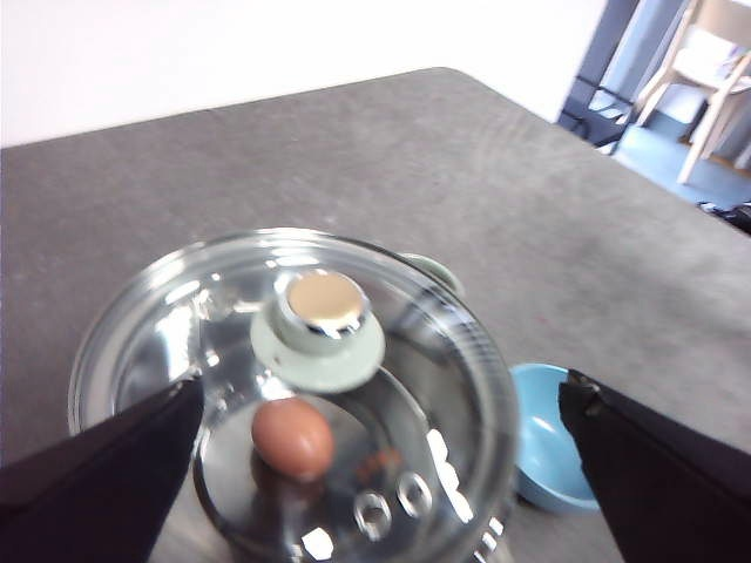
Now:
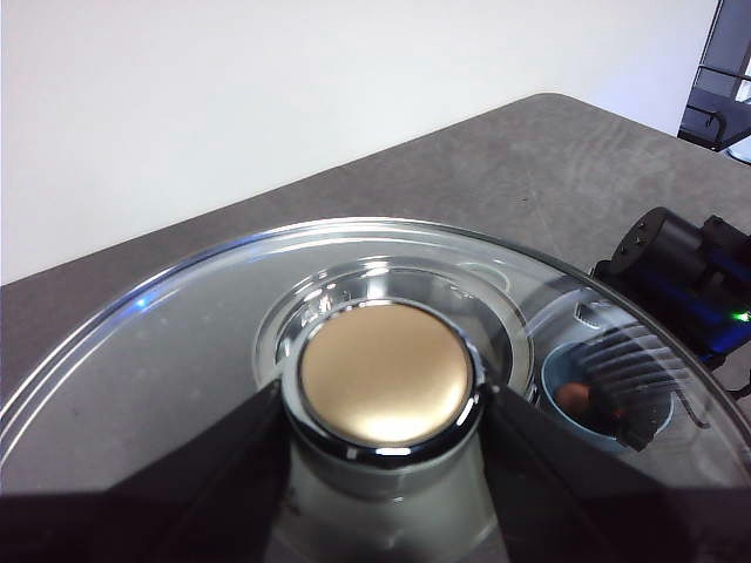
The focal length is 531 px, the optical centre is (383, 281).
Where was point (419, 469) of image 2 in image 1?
moved
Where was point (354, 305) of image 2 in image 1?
moved
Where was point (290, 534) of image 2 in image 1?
moved
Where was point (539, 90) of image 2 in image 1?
[438, 64]
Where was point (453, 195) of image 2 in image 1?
[354, 167]
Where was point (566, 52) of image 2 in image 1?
[471, 26]
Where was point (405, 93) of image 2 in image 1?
[300, 32]
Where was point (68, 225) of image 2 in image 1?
out of view
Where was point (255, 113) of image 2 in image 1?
[95, 15]
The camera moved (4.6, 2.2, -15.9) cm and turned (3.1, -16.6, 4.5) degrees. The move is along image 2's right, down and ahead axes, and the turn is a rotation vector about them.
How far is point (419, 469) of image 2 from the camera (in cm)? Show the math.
Match in image 1: it moved, so can't triangulate
Depth by eye ≈ 9.8 cm
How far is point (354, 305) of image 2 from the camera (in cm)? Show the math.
Match in image 1: it moved, so can't triangulate
Depth by eye ≈ 12.4 cm
